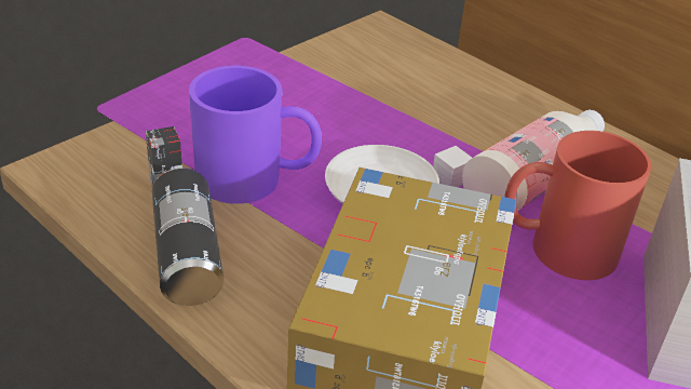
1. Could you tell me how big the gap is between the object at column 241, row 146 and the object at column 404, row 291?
2.6 inches
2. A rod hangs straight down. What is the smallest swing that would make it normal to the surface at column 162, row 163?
90°
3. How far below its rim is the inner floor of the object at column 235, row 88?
4.0 inches
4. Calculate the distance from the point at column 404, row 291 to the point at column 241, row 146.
9.1 inches
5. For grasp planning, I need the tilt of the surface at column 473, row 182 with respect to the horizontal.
90°
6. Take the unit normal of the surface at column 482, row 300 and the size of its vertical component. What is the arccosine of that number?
0°
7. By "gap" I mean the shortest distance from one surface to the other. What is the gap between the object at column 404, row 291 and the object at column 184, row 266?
3.2 inches
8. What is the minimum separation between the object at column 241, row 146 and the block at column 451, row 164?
4.8 inches
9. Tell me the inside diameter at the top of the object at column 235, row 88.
3.0 inches
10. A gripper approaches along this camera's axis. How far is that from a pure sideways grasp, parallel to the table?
38°
